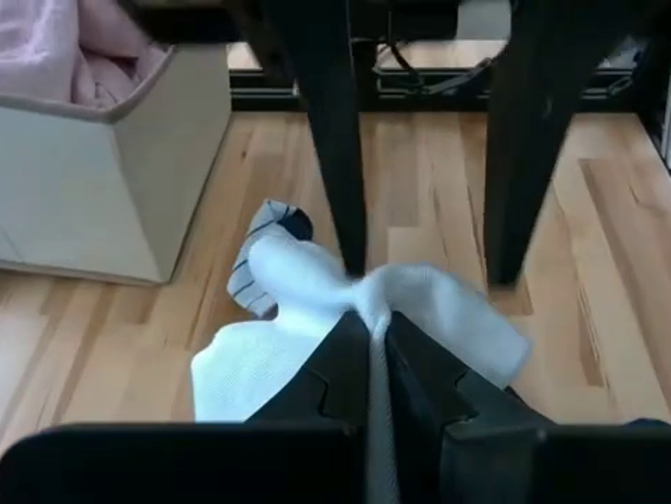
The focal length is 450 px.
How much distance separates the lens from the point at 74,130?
301 millimetres

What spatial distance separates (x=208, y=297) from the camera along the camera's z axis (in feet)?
1.45

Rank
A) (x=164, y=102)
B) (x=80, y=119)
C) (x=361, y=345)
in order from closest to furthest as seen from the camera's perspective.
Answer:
(x=361, y=345) < (x=80, y=119) < (x=164, y=102)

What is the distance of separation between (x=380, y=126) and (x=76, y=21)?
0.35m

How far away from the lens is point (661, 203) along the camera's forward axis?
19.16 inches

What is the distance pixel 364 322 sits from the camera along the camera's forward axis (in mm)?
98

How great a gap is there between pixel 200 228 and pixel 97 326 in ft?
0.47

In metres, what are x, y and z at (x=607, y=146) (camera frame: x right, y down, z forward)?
(0.331, -0.128, 0.549)

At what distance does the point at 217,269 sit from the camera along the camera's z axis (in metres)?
0.46

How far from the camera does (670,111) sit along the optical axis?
1.740 ft

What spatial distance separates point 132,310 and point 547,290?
39.7 cm

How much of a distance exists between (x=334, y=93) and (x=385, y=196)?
1.347 feet

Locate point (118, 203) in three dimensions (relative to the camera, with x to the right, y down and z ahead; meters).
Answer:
(-0.171, -0.038, 0.354)

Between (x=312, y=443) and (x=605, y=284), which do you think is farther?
(x=605, y=284)

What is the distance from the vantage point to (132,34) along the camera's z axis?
419mm

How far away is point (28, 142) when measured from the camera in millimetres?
314

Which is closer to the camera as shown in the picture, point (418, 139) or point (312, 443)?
point (312, 443)

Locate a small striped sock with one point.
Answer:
[271, 233]
